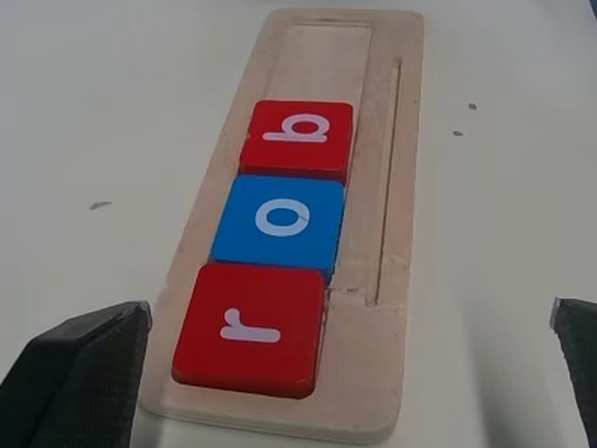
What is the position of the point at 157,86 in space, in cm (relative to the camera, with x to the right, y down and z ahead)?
(-5.0, -4.8, 21.5)

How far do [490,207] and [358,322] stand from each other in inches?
2.31

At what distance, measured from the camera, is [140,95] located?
212 mm

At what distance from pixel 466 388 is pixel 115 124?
0.460 ft

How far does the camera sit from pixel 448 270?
0.15 meters

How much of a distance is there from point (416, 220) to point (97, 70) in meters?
0.13

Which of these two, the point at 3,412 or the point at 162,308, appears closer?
the point at 3,412

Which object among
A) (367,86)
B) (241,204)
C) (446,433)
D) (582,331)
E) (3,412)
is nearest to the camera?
(3,412)

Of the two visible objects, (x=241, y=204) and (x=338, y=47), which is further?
(x=338, y=47)

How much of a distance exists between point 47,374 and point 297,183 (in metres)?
0.10

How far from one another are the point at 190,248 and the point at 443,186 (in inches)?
2.94

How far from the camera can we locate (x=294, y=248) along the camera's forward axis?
14.6cm

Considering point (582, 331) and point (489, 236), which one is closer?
point (582, 331)

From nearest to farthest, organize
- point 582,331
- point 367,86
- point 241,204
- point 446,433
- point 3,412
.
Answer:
point 3,412 → point 582,331 → point 446,433 → point 241,204 → point 367,86

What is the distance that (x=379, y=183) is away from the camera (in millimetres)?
168

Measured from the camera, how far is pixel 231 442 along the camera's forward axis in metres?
0.12

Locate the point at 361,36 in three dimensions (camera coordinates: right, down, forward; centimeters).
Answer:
(2.3, -6.8, 22.2)

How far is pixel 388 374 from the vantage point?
127 millimetres

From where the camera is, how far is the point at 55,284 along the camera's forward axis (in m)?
0.16

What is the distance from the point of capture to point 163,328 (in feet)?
0.45

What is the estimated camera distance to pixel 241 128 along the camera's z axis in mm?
189

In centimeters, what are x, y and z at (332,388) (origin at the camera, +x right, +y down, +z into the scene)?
(0.7, 3.5, 12.5)
